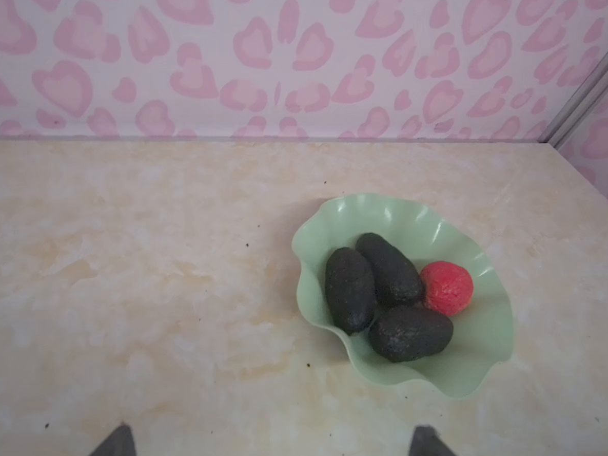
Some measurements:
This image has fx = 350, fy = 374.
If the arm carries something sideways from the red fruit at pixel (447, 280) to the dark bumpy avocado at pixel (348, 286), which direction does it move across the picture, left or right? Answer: left
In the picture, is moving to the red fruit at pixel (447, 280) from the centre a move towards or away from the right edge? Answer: towards
